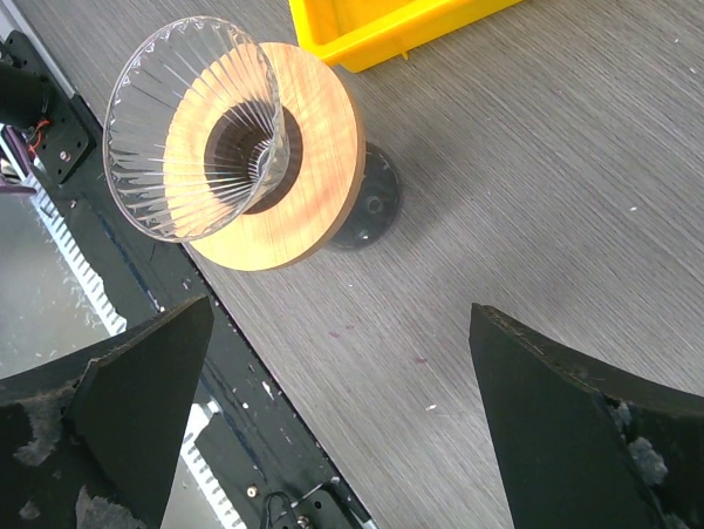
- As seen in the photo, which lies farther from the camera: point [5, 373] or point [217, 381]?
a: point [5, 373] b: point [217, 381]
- a
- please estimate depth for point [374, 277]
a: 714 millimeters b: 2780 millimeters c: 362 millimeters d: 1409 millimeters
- c
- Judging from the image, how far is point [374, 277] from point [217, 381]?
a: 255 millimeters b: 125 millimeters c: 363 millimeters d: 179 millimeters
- d
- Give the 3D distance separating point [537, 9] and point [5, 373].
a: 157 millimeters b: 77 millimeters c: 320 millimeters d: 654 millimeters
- d
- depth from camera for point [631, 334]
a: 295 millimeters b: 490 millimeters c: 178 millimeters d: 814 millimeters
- a
